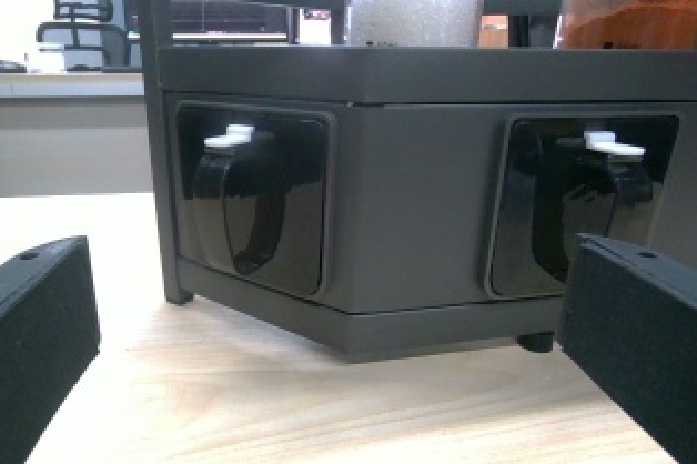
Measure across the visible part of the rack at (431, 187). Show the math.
Physical span ≈ 9.8 cm
Opposite edges: (407, 348), (450, 49)
Span in pixels = √((450 - 407)² + (348 - 49)²) = 302 px
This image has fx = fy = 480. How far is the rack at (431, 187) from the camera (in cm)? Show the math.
Depth = focal length × physical span / span in pixels = 480 × 9.8 / 302 = 15.6 cm
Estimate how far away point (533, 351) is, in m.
0.18
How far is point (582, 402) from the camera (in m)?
0.16
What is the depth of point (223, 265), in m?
0.16
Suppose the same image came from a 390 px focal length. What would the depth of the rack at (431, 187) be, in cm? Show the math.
Depth = focal length × physical span / span in pixels = 390 × 9.8 / 302 = 12.7 cm
